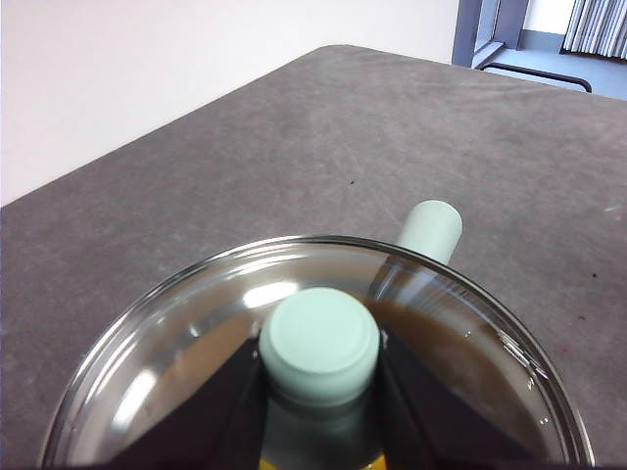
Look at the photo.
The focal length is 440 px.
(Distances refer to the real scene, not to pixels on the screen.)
how far the spot at pixel (109, 229) from the spot at pixel (94, 271)
Answer: 0.058 m
At what distance from the camera does the spot at pixel (471, 265) appear?
Answer: 0.385 m
Q: distance between the spot at pixel (53, 221) and the spot at pixel (312, 193)?
Answer: 0.263 m
What's the camera depth reading for the spot at pixel (22, 108)?
Answer: 0.460 m
What's the distance to the spot at pixel (109, 229) from the camera position?
Answer: 0.440 m
Am I right that the spot at pixel (312, 193) is closer to the camera than the spot at pixel (94, 271), or not?
Answer: no
Estimate the camera's range to the spot at pixel (53, 221).
Answer: 0.451 m
